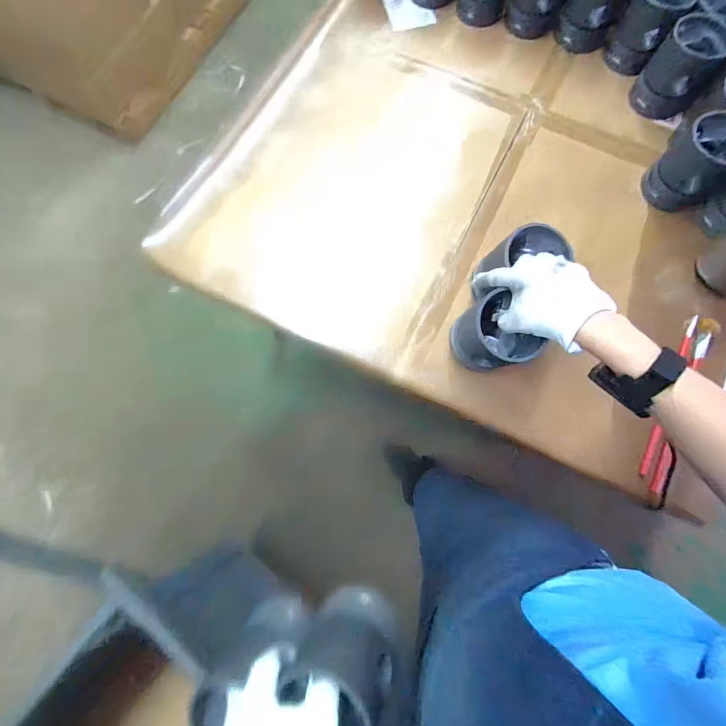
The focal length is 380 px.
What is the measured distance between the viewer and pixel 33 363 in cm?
174.2

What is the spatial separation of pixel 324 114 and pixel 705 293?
70.2cm

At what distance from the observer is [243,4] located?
1.93 metres

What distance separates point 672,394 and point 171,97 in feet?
7.78

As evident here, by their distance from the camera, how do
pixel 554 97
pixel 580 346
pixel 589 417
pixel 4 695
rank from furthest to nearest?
pixel 4 695 → pixel 554 97 → pixel 589 417 → pixel 580 346

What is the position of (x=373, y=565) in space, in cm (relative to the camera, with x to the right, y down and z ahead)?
(4.3, 74.7, 143.4)

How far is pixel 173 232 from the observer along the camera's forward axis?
0.62 m

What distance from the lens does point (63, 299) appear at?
5.868ft

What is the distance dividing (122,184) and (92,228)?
0.26 meters

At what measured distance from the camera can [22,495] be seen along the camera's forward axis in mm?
1505

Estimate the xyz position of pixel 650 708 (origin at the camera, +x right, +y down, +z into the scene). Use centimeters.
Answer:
(12.4, 14.9, 16.6)

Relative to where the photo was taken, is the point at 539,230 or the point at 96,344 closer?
the point at 539,230

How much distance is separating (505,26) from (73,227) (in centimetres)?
194.9

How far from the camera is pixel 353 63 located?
0.71m

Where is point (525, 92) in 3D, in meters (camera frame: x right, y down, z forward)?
(0.306, -0.507, 0.699)

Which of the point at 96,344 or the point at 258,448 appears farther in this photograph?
the point at 96,344

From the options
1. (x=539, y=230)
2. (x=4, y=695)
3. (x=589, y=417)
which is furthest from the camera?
(x=4, y=695)

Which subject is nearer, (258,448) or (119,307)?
(258,448)

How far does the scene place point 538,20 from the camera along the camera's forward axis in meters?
0.73

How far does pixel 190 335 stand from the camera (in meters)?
1.46

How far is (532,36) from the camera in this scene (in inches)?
29.54

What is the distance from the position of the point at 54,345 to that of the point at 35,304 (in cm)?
20.5

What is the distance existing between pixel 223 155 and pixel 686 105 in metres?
0.80
